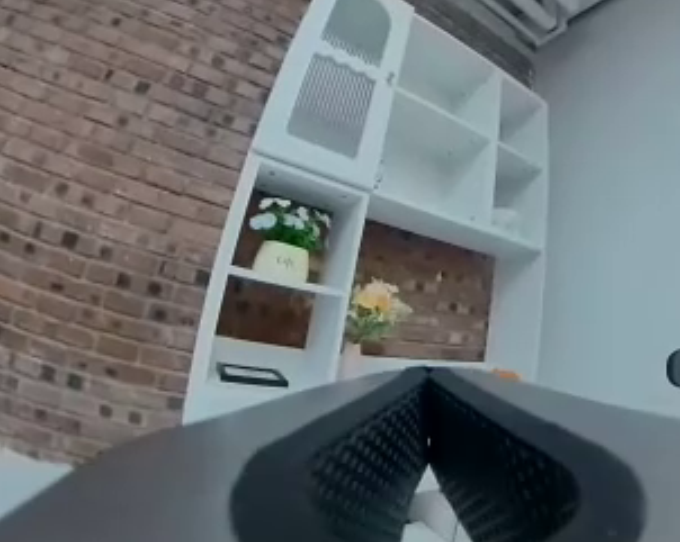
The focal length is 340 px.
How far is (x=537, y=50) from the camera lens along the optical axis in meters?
1.59

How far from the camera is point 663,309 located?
2.932 ft

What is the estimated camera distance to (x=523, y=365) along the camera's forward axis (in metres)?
1.06

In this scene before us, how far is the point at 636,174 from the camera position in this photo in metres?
1.02

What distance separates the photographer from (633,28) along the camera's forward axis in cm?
99.0

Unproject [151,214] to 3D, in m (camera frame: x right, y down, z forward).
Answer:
(-0.530, -0.139, 0.931)

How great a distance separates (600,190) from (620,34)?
894 mm

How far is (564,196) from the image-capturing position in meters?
1.35

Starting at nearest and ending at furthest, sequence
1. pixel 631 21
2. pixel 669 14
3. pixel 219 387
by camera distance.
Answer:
pixel 219 387 < pixel 669 14 < pixel 631 21

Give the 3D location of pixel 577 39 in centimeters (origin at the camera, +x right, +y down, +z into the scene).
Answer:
(129.9, -129.8, 131.5)

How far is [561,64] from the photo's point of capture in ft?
4.64

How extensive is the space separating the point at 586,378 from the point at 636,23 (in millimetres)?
1763

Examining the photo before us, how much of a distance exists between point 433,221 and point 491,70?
2.152 feet

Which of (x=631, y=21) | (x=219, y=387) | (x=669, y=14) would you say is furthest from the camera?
(x=631, y=21)

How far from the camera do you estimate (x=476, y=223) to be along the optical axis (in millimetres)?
955

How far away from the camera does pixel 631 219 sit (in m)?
1.03

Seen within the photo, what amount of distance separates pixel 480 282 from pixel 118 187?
4.334 ft

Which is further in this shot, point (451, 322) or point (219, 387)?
point (451, 322)

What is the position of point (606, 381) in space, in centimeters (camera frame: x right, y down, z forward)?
(100.0, 48.6, 106.9)

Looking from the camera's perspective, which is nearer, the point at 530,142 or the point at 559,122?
the point at 530,142

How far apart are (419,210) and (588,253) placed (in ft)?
2.99

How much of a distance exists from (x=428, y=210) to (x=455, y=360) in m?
0.70

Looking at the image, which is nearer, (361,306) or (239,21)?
(361,306)
